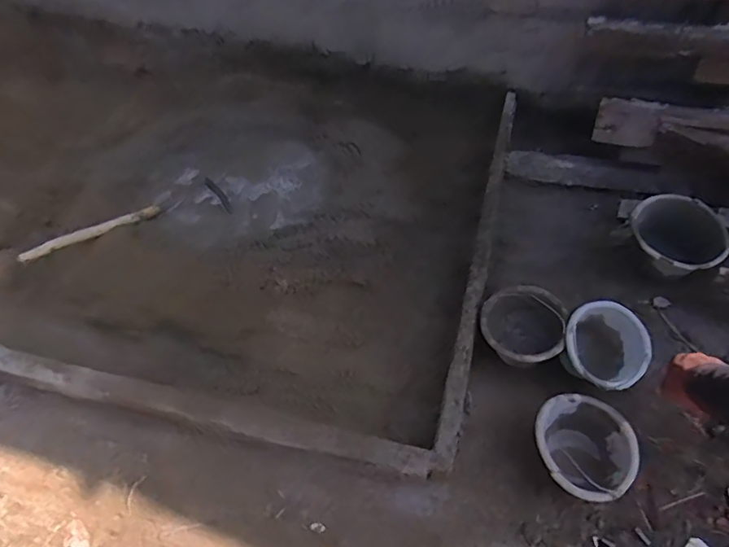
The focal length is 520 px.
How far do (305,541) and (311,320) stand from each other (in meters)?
0.587

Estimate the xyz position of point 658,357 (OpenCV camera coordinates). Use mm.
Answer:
(893, 255, 1551)

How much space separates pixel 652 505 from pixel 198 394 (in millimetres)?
1292

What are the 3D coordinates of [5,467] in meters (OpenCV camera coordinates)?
(-1.037, 0.561, 1.544)

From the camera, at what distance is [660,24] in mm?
1689

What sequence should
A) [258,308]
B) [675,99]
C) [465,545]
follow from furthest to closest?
[675,99] > [258,308] > [465,545]

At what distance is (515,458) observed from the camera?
1431 millimetres

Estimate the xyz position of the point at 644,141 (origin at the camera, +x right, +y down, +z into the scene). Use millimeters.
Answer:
(992, -468, 1809)

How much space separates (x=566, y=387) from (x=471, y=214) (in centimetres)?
77.1

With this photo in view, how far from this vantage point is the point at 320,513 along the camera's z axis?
1.386 metres

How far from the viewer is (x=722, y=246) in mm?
1648

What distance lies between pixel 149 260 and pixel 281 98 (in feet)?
2.539

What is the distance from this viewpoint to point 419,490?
4.562 ft

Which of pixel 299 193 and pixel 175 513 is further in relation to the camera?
pixel 299 193

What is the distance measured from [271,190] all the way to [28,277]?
862 mm

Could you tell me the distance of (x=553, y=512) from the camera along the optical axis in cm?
136.7

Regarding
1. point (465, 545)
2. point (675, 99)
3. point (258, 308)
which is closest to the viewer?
point (465, 545)

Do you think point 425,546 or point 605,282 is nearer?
point 425,546

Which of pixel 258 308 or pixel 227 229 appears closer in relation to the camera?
pixel 258 308

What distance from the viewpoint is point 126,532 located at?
141.8 cm

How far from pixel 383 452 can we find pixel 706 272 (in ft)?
3.684

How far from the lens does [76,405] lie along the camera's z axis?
1.617 meters

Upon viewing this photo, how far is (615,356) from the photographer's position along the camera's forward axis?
1.480 m
